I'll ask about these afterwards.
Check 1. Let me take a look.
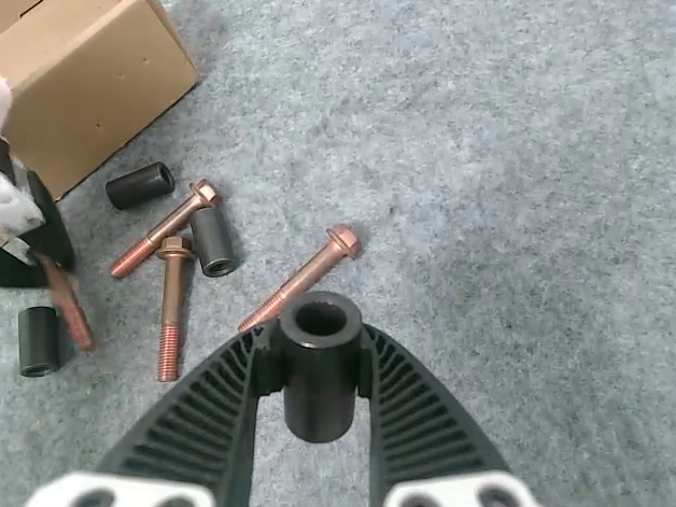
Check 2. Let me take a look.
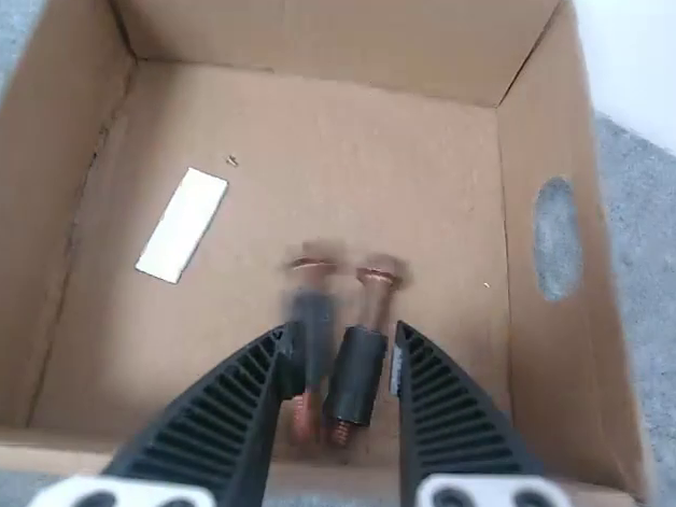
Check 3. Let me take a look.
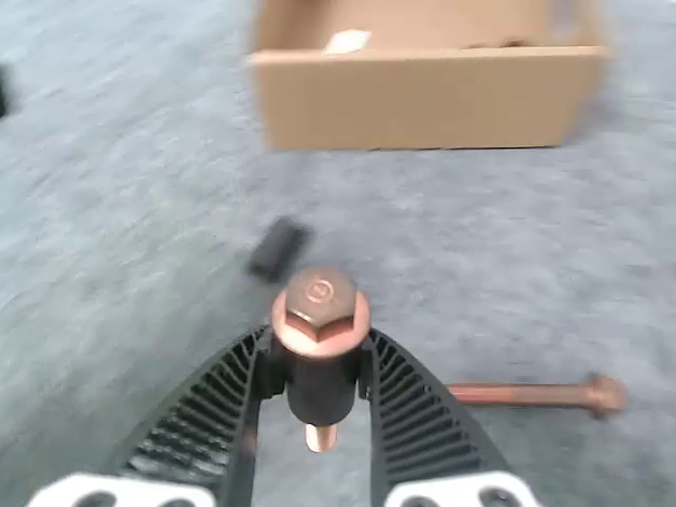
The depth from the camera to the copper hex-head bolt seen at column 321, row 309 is 10.2cm.
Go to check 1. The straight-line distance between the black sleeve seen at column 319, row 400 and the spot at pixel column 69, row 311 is 19.9cm.
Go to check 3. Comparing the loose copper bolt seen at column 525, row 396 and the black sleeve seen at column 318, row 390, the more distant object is the loose copper bolt.
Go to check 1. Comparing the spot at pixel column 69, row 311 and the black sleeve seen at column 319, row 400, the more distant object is the spot at pixel column 69, row 311.
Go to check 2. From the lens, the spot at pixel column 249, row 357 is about 11.2cm away.
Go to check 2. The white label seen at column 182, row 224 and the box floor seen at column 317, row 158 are 6.8cm apart.
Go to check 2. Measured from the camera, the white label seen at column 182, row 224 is 20.9cm away.
